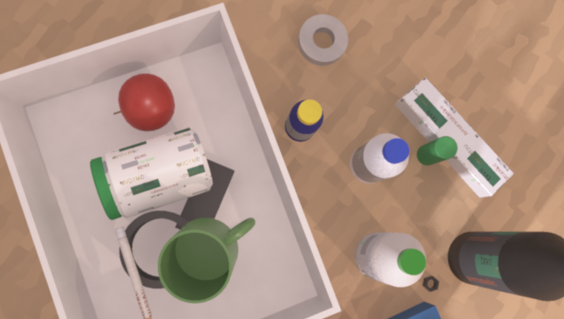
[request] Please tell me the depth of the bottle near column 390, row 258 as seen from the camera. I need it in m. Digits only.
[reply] 0.642
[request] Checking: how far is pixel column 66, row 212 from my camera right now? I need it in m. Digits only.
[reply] 0.740
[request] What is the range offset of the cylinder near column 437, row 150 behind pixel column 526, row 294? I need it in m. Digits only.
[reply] 0.119
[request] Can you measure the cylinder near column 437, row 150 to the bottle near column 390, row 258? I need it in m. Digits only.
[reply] 0.171
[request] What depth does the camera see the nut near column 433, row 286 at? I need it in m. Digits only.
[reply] 0.770
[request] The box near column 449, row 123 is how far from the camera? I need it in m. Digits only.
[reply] 0.768
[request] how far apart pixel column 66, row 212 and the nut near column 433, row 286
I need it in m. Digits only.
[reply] 0.519
